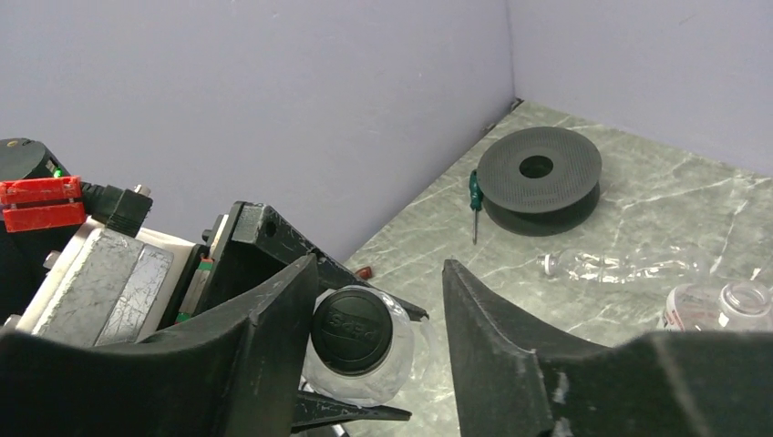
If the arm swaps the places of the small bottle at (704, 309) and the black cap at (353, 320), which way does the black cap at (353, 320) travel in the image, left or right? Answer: right
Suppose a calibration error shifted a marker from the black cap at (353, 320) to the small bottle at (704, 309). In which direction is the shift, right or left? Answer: right
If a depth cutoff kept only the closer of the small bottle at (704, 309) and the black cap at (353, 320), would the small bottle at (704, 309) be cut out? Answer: yes
